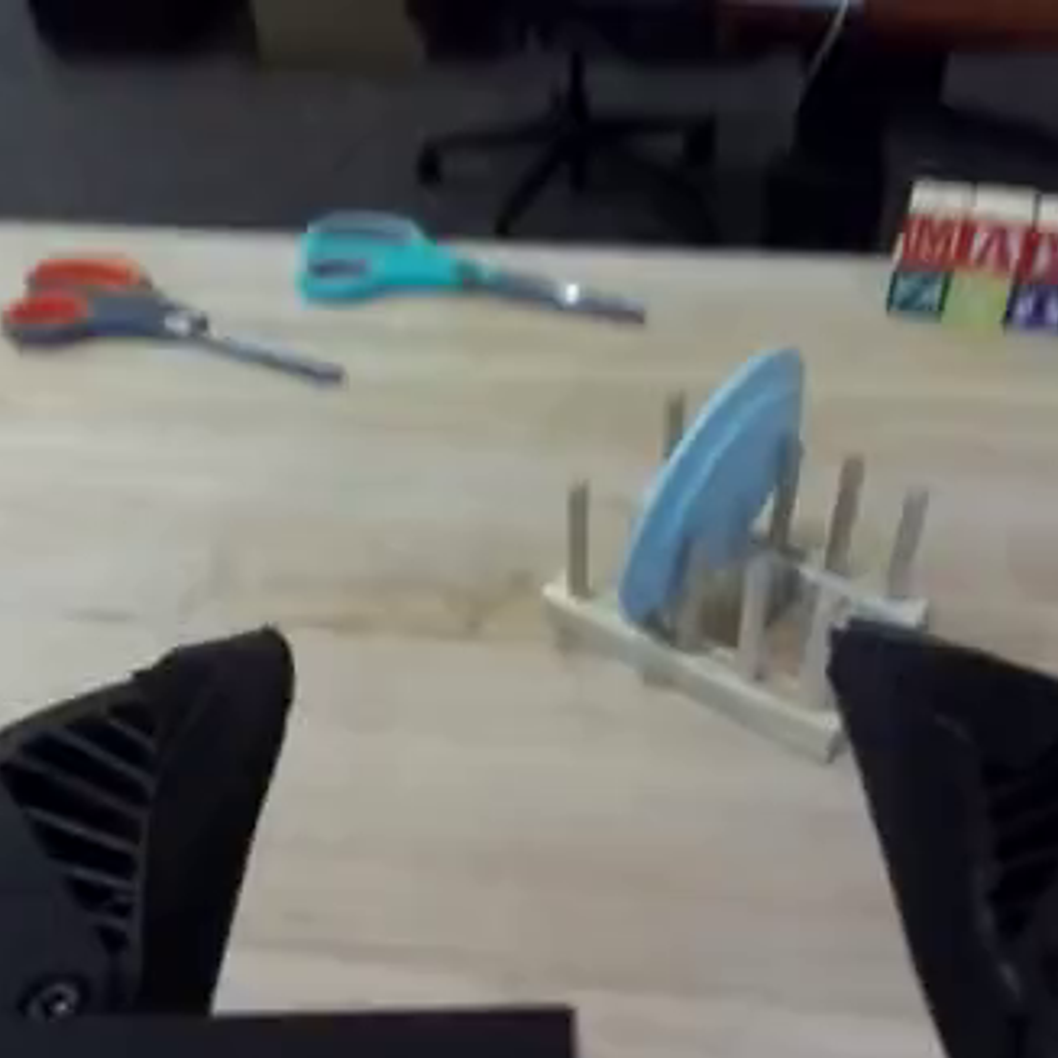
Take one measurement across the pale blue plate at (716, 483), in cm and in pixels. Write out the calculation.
True size ≈ 10.9 cm
Opposite edges: (647, 626), (776, 351)
Size in pixels = √((776 - 647)² + (626 - 351)²) = 304 px
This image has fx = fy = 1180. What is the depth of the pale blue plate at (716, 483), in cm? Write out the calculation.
Depth = focal length × true size / size in pixels = 1180 × 10.9 / 304 = 42.3 cm
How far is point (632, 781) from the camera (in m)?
0.417
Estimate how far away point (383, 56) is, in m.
3.169
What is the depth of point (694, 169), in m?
2.628
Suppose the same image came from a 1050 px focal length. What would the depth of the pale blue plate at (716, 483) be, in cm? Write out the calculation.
Depth = focal length × true size / size in pixels = 1050 × 10.9 / 304 = 37.6 cm
